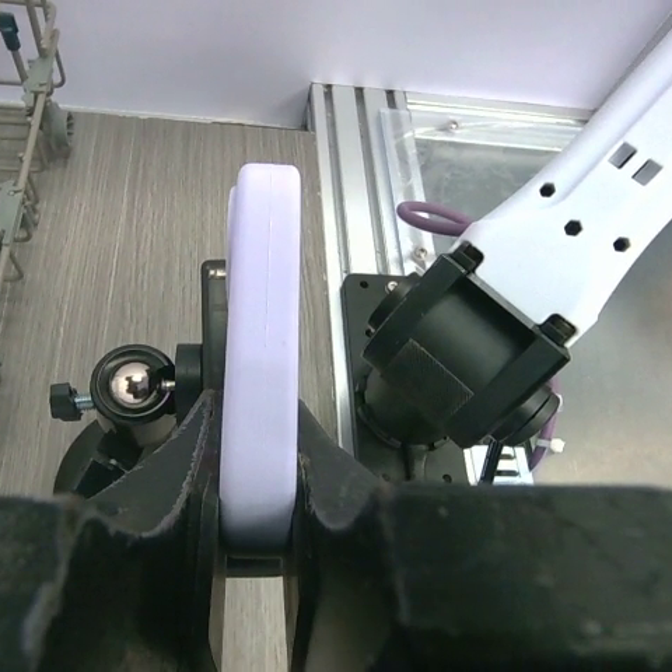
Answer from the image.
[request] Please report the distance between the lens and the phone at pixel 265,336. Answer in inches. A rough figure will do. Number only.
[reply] 4
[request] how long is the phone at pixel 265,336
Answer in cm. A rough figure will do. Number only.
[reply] 7
